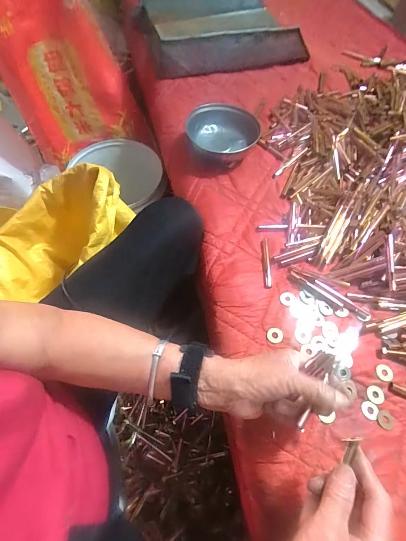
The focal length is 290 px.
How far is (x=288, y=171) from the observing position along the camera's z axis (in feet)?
1.832

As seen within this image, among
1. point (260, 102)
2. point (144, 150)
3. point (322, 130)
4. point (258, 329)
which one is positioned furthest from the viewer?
point (144, 150)

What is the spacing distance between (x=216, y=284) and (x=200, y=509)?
49.4 centimetres

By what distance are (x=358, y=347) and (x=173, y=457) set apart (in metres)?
0.436

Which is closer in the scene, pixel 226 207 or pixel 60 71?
pixel 226 207

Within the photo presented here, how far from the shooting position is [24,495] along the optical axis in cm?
22.8

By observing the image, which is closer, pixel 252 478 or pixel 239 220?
pixel 252 478

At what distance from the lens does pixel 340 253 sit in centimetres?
46.3

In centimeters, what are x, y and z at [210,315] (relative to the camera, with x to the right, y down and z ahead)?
(1.1, 6.7, 43.4)

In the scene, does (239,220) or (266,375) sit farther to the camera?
(239,220)

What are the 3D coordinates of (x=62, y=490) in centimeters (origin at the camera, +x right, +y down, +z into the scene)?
(-13.2, 20.7, 27.2)

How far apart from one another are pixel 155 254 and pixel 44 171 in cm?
62.5

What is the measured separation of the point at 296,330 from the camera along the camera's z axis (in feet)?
1.364

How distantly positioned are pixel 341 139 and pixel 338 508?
586 millimetres

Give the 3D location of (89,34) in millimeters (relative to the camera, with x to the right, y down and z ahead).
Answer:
(-291, -604, 742)

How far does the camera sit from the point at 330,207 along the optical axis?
0.499m

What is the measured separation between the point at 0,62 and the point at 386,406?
3.454 ft

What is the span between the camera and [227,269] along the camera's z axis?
0.457 m

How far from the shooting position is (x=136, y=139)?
34.69 inches

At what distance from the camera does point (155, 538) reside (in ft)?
1.957

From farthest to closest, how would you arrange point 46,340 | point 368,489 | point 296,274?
1. point 296,274
2. point 46,340
3. point 368,489

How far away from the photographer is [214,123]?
595mm

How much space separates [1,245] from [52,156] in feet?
1.189
